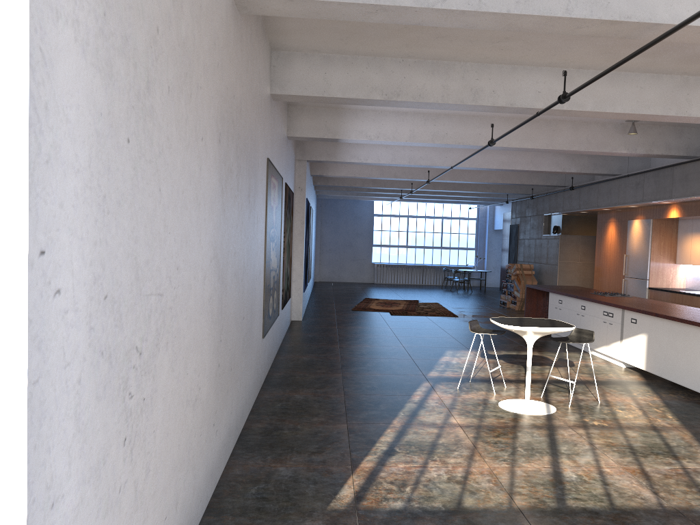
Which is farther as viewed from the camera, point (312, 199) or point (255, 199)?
point (312, 199)

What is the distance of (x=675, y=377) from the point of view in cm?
773

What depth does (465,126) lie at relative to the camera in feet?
33.7

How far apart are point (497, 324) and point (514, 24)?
10.1 feet

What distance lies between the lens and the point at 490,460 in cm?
499

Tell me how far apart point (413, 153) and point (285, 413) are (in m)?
8.24

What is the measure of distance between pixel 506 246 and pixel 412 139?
48.5 ft

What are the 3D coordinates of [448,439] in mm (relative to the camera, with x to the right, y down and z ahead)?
(658, 1484, 5495)

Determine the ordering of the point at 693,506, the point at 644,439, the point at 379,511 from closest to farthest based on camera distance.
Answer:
1. the point at 379,511
2. the point at 693,506
3. the point at 644,439

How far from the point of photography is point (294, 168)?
12.4m

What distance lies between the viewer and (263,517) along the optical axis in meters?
3.83

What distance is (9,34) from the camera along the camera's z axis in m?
1.45

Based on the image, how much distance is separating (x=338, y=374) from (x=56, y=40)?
6.71 m

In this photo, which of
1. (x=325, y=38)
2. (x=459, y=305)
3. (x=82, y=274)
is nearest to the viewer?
(x=82, y=274)

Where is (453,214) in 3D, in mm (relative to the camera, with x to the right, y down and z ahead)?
(3414, -2698, 26584)

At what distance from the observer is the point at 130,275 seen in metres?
2.27

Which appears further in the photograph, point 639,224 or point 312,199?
point 312,199

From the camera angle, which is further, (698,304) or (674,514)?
(698,304)

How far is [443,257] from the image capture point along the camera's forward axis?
87.5 ft

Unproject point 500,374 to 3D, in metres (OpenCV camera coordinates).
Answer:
(1.71, 1.37, 8.33)

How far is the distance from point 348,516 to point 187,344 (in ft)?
5.18

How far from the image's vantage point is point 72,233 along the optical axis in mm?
1735

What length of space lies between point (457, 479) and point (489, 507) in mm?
495
